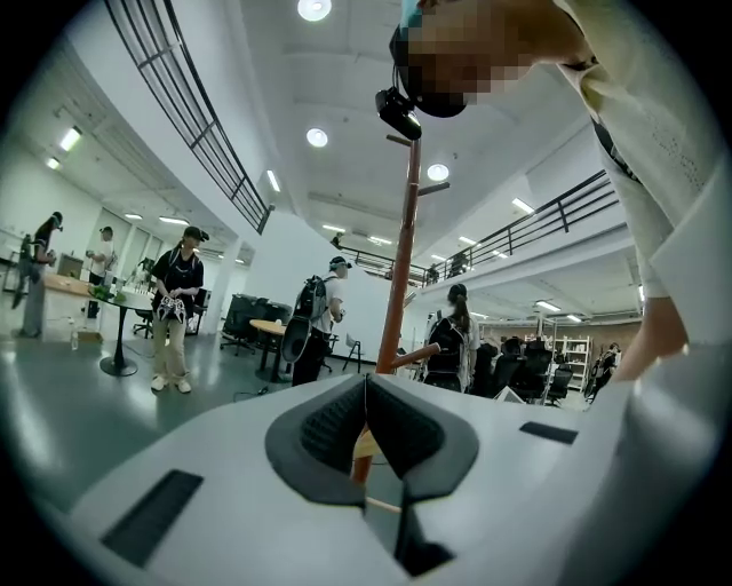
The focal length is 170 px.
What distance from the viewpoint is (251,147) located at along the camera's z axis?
2.872 m

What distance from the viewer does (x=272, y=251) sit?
4.670 meters

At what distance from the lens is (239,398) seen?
1.392 metres

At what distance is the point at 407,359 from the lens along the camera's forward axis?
11.68 inches
